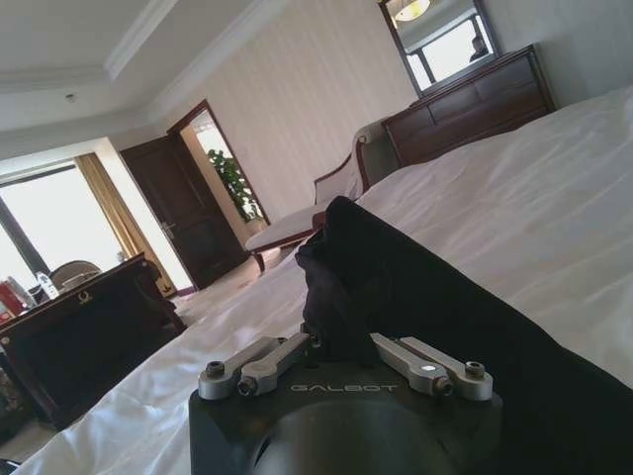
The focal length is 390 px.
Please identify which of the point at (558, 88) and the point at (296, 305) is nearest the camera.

The point at (296, 305)

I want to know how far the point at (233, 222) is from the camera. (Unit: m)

5.46 m

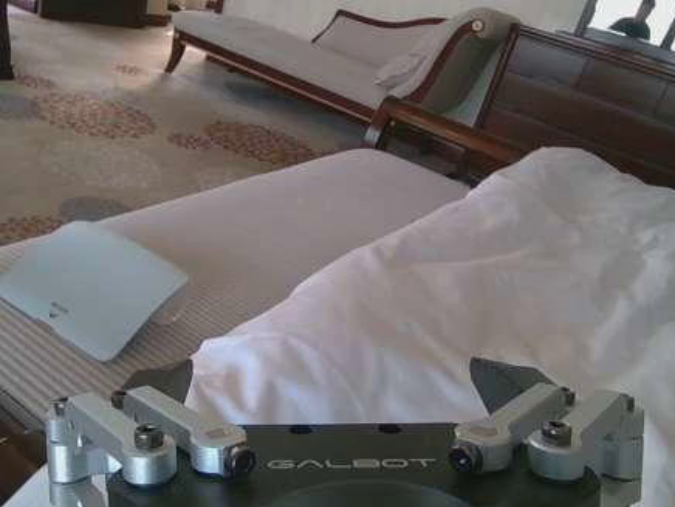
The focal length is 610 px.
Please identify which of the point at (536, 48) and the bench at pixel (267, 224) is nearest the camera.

The bench at pixel (267, 224)

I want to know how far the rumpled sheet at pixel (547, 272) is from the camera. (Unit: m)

0.79 m

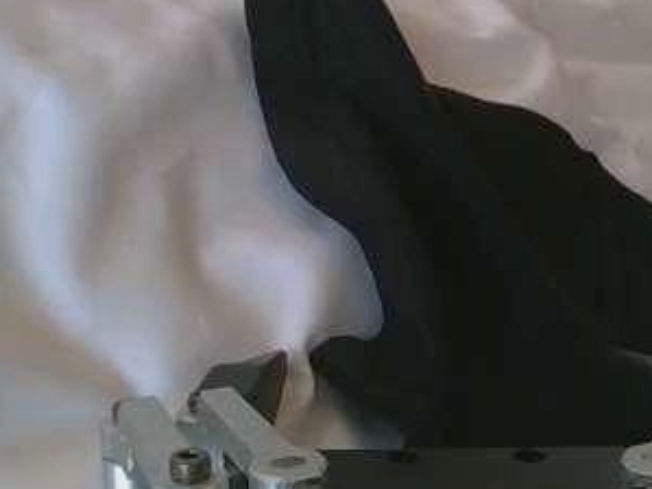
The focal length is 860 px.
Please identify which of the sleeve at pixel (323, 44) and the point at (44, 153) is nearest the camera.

The point at (44, 153)

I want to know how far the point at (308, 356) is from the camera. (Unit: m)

0.23 m

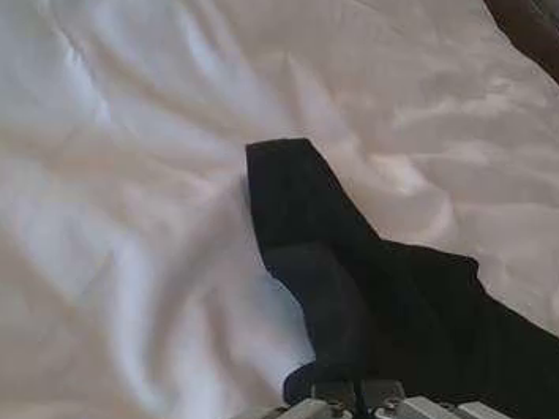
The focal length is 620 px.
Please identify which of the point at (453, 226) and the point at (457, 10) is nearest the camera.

The point at (453, 226)

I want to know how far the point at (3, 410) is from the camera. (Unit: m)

0.17 m

